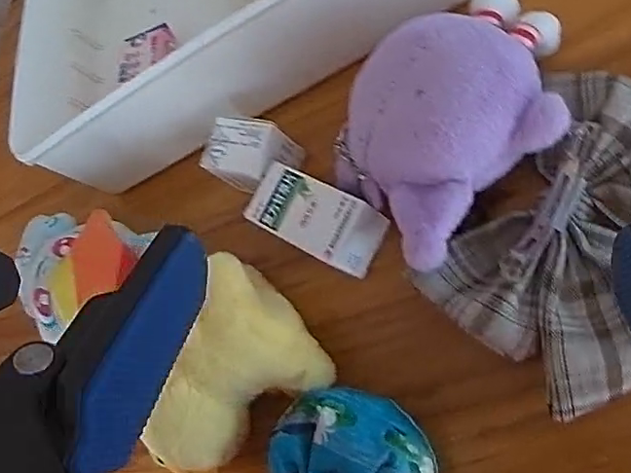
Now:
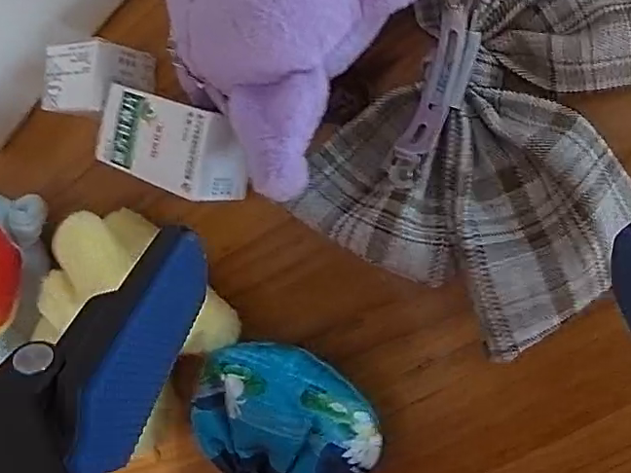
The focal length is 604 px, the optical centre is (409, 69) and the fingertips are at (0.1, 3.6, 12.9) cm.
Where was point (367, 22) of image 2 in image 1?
[510, 156]
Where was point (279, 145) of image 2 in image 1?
[431, 228]
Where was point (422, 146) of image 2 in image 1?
[530, 253]
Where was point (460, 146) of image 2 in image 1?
[557, 258]
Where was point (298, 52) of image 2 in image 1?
[458, 166]
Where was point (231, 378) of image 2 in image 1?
[326, 410]
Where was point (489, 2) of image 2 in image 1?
[595, 160]
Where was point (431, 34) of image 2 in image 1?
[546, 178]
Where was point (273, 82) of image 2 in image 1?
[431, 184]
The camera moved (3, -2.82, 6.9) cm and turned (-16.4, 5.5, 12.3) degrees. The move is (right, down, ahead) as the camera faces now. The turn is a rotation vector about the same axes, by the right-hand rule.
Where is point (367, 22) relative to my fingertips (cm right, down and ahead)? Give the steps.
Same point in image 1: (510, 156)
Lens distortion: small
With the camera's turn undone = (510, 156) rotated by (16.4, -5.5, -12.3) degrees = (449, -34)
Disparity in x = 449 - 367 = 82 px
Pixels from centre = 449 - 409 = 40 px
Depth = (focal length * move right - pixels from centre * move ahead) / disparity = (604 * 3 - 40 * 6.9) / 82 = (1812 - 276) / 82 = 1536 / 82 = 18.7 cm
Right of the camera = (x - centre x) * depth / focal length = (367 - 409) * 18.7 / 604 = -1.3 cm
Down from the camera = (y - centre y) * depth / focal length = (22 - 69) * 18.7 / 604 = -1.5 cm
From the fingertips = (right, down, depth) - fingertips = (-1.3, -1.5, 18.7) - (0.1, 3.6, 12.9) = (-1.4, -5.1, 5.8) cm
If I closed now, would that point be between the fingertips? no
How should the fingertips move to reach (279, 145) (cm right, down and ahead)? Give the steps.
Same point in image 1: (431, 228)
Lens distortion: small
With the camera's turn undone = (431, 228) rotated by (16.4, -5.5, -12.3) degrees = (387, 51)
Disparity in x = 387 - 279 = 108 px
Pixels from centre = 387 - 409 = -22 px
Depth = (focal length * move right - pixels from centre * move ahead) / disparity = (604 * 3 - (-22) * 6.9) / 108 = (1812 - (-151.8)) / 108 = 1963.8 / 108 = 18.2 cm
Right of the camera = (x - centre x) * depth / focal length = (279 - 409) * 18.2 / 604 = -3.9 cm
Down from the camera = (y - centre y) * depth / focal length = (145 - 69) * 18.2 / 604 = 2.3 cm
From the fingertips = (right, down, depth) - fingertips = (-3.9, 2.3, 18.2) - (0.1, 3.6, 12.9) = (-4.0, -1.3, 5.3) cm
If I closed now, would that point be between the fingertips? no
